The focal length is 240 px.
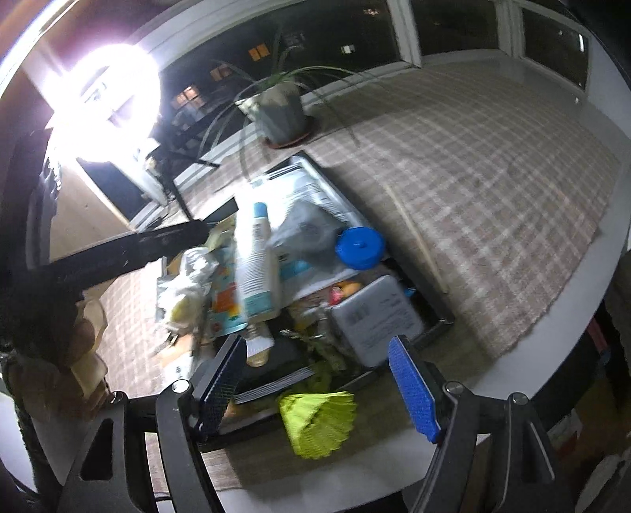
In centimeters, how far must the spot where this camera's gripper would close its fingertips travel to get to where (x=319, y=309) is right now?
10.2

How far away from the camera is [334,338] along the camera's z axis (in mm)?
217

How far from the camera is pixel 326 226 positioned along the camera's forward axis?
0.257 meters

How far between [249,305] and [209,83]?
0.648 meters

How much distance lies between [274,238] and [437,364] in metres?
0.222

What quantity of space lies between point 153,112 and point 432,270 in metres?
0.559

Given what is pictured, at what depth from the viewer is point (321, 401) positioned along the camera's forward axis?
0.526ft

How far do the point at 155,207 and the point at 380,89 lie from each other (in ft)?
2.400

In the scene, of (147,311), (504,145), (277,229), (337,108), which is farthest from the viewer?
(337,108)

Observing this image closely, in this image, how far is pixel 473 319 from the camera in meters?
0.227

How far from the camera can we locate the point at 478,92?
412 mm

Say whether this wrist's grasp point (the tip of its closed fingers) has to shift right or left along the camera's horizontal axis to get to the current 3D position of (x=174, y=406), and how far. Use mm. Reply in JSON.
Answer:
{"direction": "left", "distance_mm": 46}

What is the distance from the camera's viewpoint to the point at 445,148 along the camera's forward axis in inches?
14.06

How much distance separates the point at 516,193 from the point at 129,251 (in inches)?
20.96

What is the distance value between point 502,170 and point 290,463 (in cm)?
53.9

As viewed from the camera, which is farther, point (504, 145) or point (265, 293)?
point (504, 145)

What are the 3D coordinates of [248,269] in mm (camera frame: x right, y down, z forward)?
(-67, 1, 234)

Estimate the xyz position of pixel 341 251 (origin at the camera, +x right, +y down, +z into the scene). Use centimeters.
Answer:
(2.7, -1.7, 25.0)

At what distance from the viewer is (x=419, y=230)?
0.304 meters

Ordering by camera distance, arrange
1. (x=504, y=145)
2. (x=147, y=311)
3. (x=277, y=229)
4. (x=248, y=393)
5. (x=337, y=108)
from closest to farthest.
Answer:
(x=248, y=393) → (x=277, y=229) → (x=504, y=145) → (x=147, y=311) → (x=337, y=108)

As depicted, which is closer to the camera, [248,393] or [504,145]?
[248,393]

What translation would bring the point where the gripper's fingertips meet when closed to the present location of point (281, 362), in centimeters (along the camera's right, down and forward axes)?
(-3.2, 5.0, 8.1)

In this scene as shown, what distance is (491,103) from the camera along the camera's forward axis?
381 millimetres

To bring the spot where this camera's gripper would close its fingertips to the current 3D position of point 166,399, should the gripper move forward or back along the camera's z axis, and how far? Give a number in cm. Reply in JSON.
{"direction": "back", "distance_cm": 6.9}

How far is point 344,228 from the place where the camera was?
0.263m

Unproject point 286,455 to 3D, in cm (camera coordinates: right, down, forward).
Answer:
(-3.4, 22.0, 22.0)
